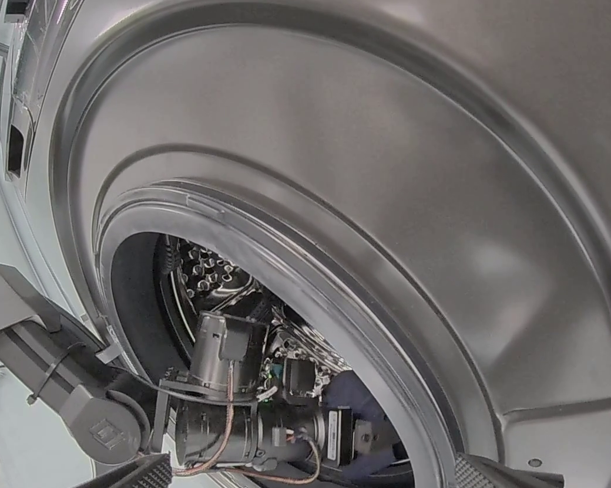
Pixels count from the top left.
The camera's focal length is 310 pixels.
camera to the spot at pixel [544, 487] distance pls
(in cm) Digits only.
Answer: 5.1
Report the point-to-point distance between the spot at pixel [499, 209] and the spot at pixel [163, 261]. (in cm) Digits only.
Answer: 27.2
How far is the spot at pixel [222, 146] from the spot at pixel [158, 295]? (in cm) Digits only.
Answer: 23.9
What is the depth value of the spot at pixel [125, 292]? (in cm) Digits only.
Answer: 24.6
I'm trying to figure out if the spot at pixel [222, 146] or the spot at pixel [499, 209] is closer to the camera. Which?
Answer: spot at pixel [499, 209]
